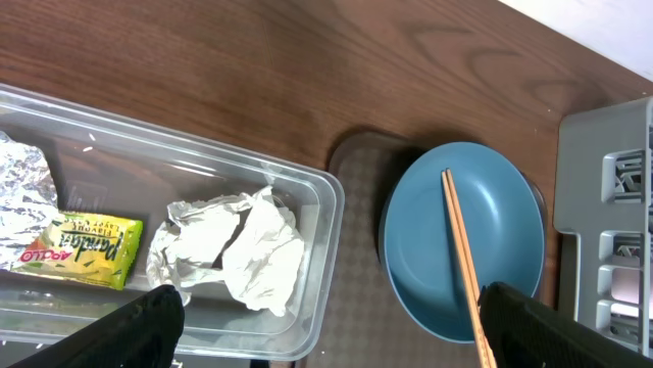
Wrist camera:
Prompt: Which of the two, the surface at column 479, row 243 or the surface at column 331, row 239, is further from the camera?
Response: The surface at column 479, row 243

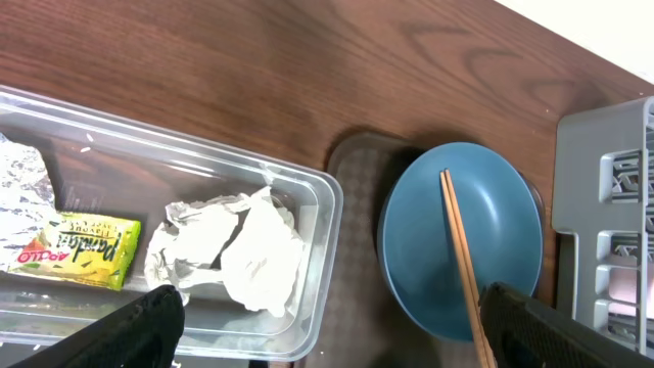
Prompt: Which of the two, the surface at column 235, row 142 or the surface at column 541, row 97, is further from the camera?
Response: The surface at column 541, row 97

